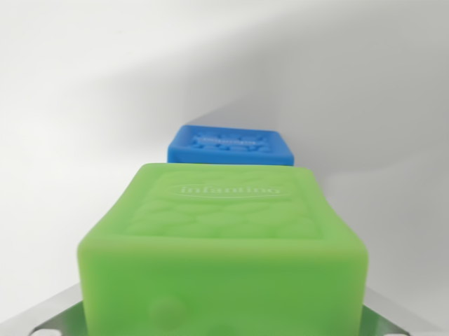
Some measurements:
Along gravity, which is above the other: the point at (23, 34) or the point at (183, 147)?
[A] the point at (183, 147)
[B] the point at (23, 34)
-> [A] the point at (183, 147)
